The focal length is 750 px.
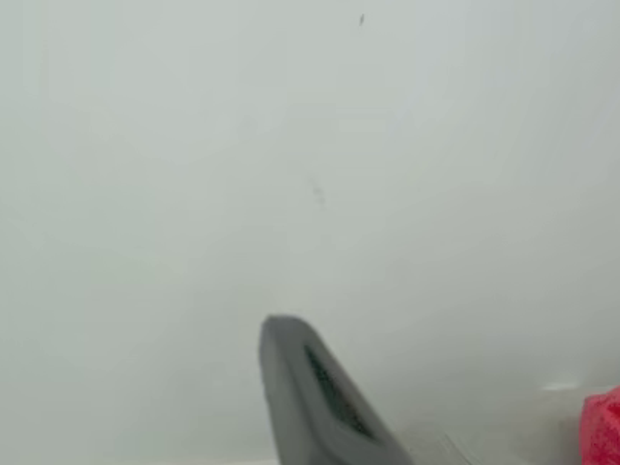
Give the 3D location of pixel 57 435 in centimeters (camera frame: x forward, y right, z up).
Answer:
(74.1, -25.8, -21.4)

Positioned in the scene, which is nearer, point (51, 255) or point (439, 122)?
point (51, 255)

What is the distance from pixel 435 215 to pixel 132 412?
1.324ft

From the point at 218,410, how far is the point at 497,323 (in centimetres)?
41.3

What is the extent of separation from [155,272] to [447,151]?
1.136ft

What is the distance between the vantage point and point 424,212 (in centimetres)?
89.9

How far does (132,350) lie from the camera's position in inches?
29.39

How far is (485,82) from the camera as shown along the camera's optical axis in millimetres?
858

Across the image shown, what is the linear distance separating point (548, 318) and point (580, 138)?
270mm

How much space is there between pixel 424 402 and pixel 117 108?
64.7 cm

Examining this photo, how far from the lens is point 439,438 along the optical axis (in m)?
0.665

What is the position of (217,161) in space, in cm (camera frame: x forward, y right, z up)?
(70.6, -8.5, 6.6)

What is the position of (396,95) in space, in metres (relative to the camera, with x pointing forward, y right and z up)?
(0.796, 0.080, 0.133)

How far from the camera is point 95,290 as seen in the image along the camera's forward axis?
68.8cm

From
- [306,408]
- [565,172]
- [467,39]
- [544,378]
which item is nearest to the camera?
[306,408]

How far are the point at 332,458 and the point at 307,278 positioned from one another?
75.8 centimetres

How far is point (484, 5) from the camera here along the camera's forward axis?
807 mm

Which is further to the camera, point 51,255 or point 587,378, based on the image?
point 587,378

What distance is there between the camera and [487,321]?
3.487ft

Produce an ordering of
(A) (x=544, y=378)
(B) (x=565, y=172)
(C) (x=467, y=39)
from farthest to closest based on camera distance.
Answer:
(A) (x=544, y=378), (B) (x=565, y=172), (C) (x=467, y=39)

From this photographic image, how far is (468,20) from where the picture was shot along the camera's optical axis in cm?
80.5

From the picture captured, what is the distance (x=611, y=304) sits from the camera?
47.65 inches

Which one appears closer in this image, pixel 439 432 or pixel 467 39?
pixel 439 432
